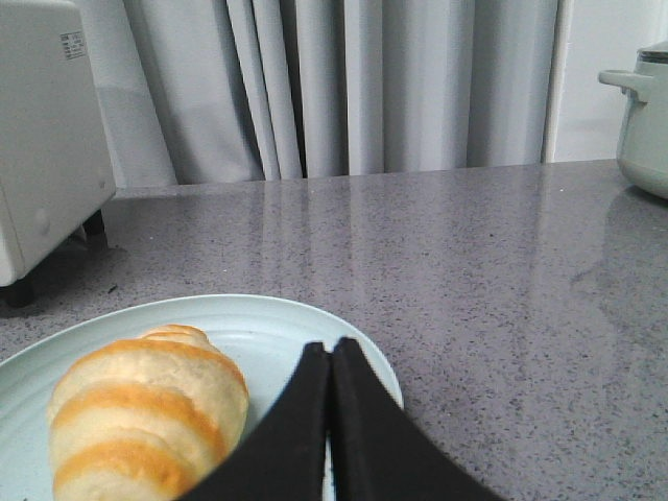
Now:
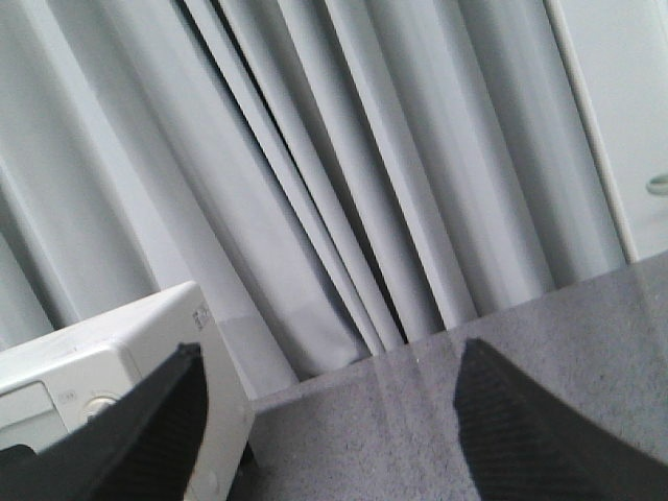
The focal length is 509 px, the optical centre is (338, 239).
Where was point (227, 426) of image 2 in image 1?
[77, 177]
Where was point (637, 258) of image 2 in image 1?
[551, 160]
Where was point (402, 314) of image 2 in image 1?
[309, 147]
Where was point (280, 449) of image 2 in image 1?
[137, 230]
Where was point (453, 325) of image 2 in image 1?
[357, 172]
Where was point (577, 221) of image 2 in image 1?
[512, 106]
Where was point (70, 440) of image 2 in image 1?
on the gripper
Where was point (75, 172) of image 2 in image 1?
out of view
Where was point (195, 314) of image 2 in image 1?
[65, 38]
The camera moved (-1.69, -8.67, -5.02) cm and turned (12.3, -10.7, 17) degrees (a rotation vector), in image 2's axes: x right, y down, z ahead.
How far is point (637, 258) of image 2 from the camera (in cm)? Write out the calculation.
In image 1: (551, 160)
Lens distortion: small
With the camera's turn undone = (551, 160) rotated by (-12.3, 10.7, -17) degrees = (646, 189)
Shift in y = 189 - 258 = -69 px
Pixels from centre = 189 - 239 = -50 px
Depth = (focal length * move down - pixels from centre * move ahead) / shift = (509 * (-8.67) - (-50) * (-5.02)) / (-69) = (-4413.03 - 251) / (-69) = -4664.03 / (-69) = 67.6 cm
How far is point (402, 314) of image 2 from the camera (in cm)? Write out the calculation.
In image 1: (309, 147)
Lens distortion: small
With the camera's turn undone = (309, 147) rotated by (-12.3, 10.7, -17) degrees = (394, 254)
Shift in y = 254 - 314 = -60 px
Pixels from centre = 254 - 239 = 15 px
Depth = (focal length * move down - pixels from centre * move ahead) / shift = (509 * (-8.67) - 15 * (-5.02)) / (-60) = (-4413.03 - (-75.3)) / (-60) = -4337.73 / (-60) = 72.3 cm
